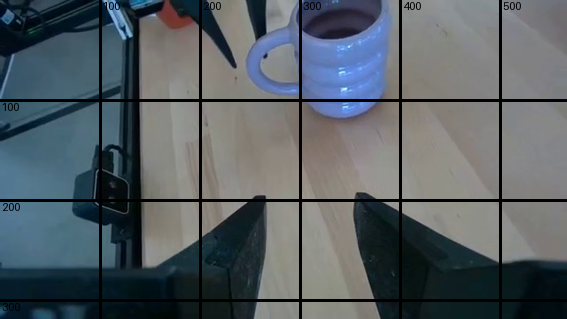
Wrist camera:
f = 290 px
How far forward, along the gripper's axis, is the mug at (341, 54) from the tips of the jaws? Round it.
15 cm
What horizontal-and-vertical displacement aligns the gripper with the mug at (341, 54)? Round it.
right: 3 cm; up: 5 cm
